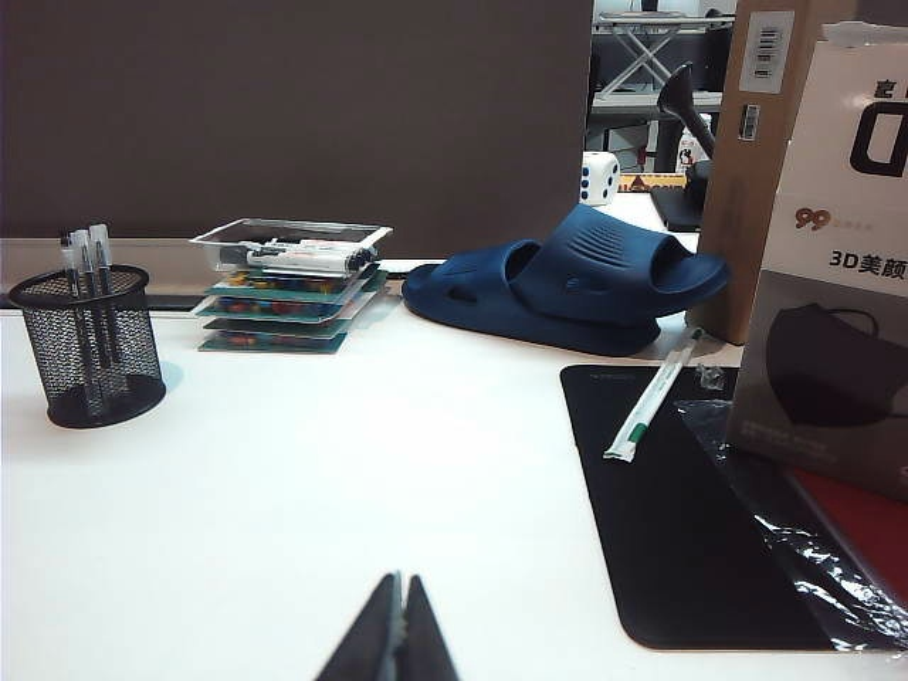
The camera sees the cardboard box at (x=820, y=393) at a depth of 0.388 meters.
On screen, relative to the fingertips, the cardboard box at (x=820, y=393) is higher.
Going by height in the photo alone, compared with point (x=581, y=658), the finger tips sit higher.
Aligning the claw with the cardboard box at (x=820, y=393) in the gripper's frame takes 0.218 meters to the right and 0.149 meters down.
